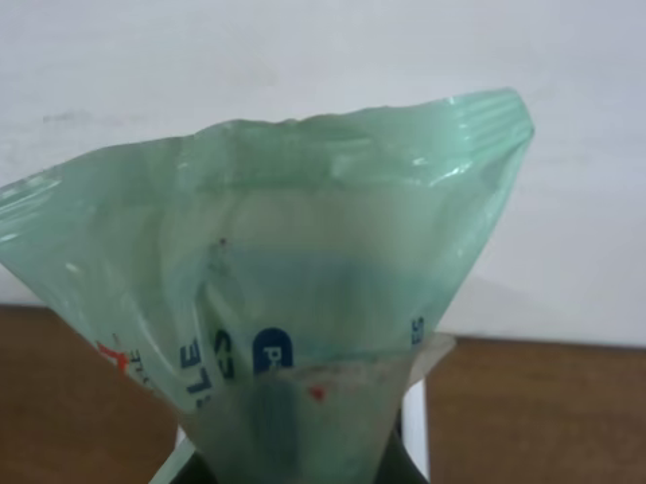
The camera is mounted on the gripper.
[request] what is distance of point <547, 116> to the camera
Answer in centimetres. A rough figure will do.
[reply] About 15 cm.
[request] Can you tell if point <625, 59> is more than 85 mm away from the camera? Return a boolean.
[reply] True
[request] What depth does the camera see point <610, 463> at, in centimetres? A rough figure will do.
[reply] About 20 cm.
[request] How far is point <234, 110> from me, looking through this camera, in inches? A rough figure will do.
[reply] About 6 in.
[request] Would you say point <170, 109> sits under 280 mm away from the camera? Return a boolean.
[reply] True
